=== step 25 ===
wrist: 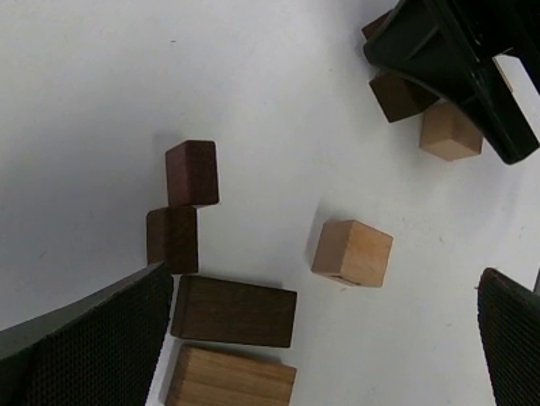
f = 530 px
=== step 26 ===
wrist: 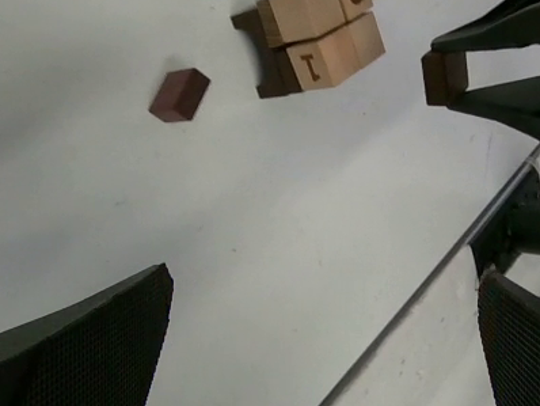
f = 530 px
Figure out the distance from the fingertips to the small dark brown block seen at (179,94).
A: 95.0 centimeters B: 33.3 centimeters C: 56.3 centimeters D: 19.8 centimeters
D
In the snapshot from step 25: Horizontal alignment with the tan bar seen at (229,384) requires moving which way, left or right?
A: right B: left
B
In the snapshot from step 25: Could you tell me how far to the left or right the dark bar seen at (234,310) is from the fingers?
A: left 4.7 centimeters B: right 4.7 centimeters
A
